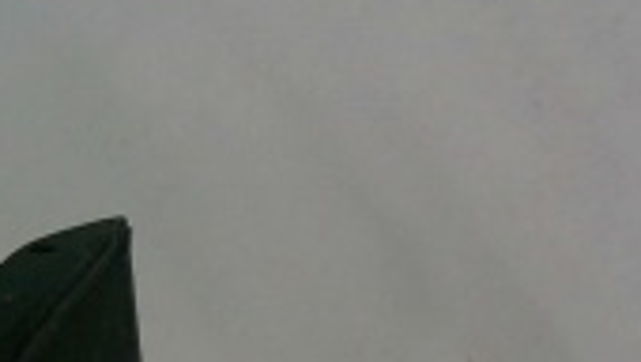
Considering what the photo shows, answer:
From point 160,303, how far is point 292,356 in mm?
43

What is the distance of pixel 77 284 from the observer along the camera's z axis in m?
0.08

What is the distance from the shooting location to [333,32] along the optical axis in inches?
9.78

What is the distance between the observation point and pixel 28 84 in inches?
10.22

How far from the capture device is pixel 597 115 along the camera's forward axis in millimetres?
236

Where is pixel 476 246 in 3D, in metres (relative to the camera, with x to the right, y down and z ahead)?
(0.046, 0.019, 0.238)

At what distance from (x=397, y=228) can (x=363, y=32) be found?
60 millimetres

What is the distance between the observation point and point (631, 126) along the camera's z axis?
9.25 inches

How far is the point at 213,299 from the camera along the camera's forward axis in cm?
24.7

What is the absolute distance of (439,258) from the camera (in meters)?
0.24

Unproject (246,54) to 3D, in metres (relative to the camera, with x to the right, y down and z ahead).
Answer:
(-0.022, -0.038, 0.251)

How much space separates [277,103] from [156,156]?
0.04 meters

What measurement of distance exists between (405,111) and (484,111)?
0.02 m

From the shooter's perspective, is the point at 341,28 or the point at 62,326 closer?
the point at 62,326

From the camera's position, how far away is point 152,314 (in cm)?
24.9

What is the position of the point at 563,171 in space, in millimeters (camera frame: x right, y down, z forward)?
(72, -3, 236)

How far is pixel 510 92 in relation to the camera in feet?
0.79

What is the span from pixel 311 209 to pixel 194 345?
0.175 feet

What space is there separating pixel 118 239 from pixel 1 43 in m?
0.19
